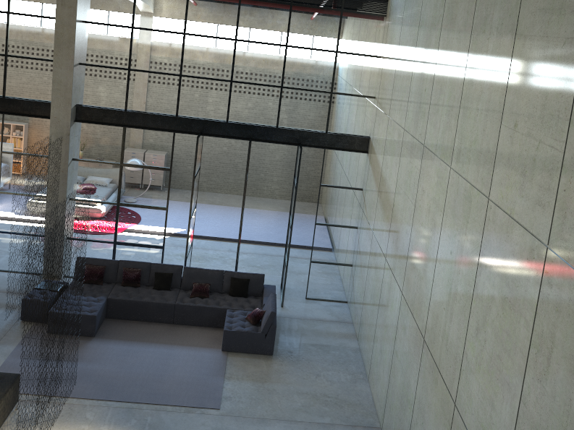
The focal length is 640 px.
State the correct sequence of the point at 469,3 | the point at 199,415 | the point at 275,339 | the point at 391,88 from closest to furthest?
the point at 469,3 < the point at 199,415 < the point at 391,88 < the point at 275,339

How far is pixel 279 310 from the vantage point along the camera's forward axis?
1412 centimetres

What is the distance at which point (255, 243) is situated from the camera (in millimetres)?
17822

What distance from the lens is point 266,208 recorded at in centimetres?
2111

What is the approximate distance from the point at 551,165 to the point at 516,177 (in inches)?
26.9

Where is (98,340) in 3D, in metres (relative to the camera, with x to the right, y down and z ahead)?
(-3.41, 2.22, 12.14)

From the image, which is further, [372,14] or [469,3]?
[372,14]

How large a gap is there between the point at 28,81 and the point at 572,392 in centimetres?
1203

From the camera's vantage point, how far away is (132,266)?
13.5 metres

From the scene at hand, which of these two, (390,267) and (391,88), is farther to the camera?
(391,88)

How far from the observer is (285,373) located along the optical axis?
11.8 metres

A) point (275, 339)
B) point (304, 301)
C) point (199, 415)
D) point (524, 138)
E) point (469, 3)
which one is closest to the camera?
point (524, 138)

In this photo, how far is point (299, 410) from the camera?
1079cm

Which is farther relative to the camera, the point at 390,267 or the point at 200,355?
the point at 200,355

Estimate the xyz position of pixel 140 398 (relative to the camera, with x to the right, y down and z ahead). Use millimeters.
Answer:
(-2279, 2825, 10624)

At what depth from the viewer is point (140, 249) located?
47.2 feet

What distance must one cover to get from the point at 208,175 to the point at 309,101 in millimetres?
9169

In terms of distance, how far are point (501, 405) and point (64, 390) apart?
669 cm

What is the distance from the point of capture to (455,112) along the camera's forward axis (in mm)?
7754

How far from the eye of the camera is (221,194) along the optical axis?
22155 mm

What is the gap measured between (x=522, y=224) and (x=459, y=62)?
9.49 ft

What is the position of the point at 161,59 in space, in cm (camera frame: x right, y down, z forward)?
(-266, -326, 1314)

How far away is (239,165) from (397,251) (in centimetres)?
1227
